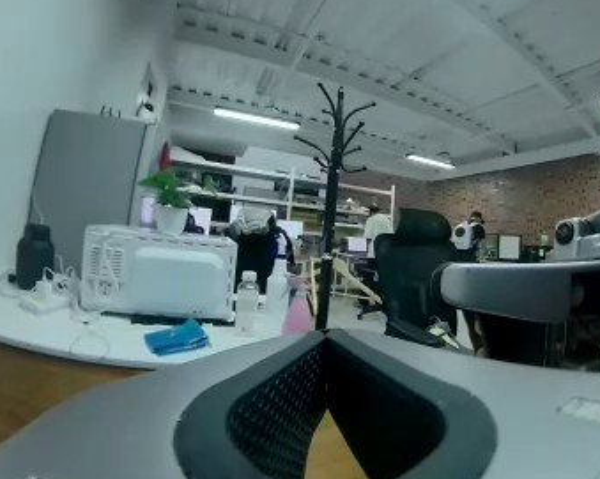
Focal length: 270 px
The spot at pixel 135,195 lies at roughly 1.08 meters from the camera.
The camera is separated from the spot at pixel 489,288 by 0.13 meters.
Along the camera's viewing axis, the spot at pixel 445,250 is 1.26 meters out.
The distance from the spot at pixel 135,195 to the spot at pixel 89,133 is 0.37 meters.
The distance from the camera to the spot at pixel 422,144 is 4.00 meters.
Of the two, the spot at pixel 89,133 and the spot at pixel 296,57, the farther is the spot at pixel 296,57.
As far as I can tell, the spot at pixel 232,142 is 3.67 meters from the camera.
